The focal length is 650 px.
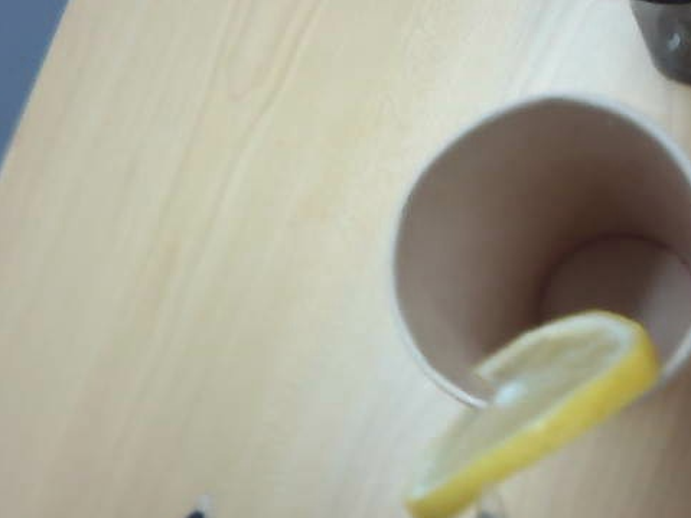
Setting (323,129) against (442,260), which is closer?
(442,260)

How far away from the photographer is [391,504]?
9.73 inches

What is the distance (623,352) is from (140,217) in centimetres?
29.9

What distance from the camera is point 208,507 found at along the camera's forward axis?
0.972 ft

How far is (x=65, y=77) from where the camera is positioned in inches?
17.36

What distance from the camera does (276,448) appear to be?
11.14 inches

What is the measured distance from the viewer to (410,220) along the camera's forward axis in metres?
0.162

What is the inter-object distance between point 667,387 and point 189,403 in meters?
0.212

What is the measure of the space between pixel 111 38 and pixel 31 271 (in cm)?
15.1

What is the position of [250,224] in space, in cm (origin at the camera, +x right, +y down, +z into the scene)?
(-4.6, -1.7, 32.2)

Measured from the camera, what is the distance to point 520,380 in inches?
5.57

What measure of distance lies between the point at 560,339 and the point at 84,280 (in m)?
0.305

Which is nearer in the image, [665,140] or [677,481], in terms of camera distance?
[665,140]

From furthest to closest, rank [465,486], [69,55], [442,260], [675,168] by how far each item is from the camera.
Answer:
[69,55] → [442,260] → [675,168] → [465,486]

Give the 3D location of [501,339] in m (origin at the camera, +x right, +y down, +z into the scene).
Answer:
(0.047, 0.025, 0.196)

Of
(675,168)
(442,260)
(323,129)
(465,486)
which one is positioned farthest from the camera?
(323,129)

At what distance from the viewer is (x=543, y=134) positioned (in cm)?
15.7

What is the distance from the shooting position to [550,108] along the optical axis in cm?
14.8

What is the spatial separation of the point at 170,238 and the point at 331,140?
105 mm

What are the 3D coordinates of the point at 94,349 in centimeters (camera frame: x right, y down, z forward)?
(-13.4, 4.9, 36.4)

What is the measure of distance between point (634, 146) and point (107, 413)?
0.963 ft

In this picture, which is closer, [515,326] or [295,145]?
[515,326]

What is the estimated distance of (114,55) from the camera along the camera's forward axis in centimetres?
41.6
